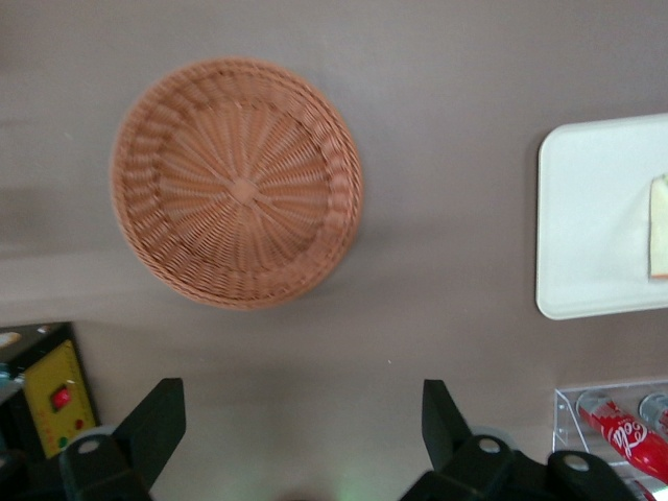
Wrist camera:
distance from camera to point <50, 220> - 530 millimeters
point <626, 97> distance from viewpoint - 508 millimeters
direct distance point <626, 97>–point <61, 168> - 724 millimeters
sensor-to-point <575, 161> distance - 525 millimeters
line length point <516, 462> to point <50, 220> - 610 millimeters
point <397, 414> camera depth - 618 millimeters
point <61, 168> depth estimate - 513 millimeters
